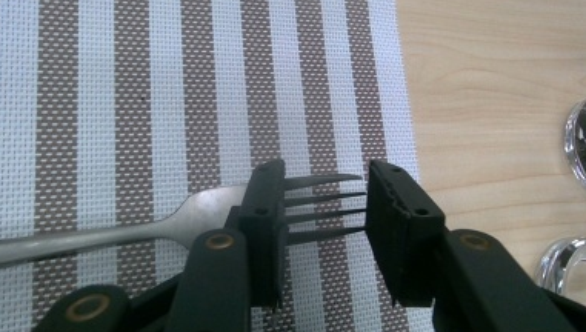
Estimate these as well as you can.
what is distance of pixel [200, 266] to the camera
6.2 centimetres
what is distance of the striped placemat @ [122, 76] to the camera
11.6 centimetres
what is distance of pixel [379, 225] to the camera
9.1 centimetres
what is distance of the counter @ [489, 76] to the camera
16.3 centimetres
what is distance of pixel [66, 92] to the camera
11.0 centimetres
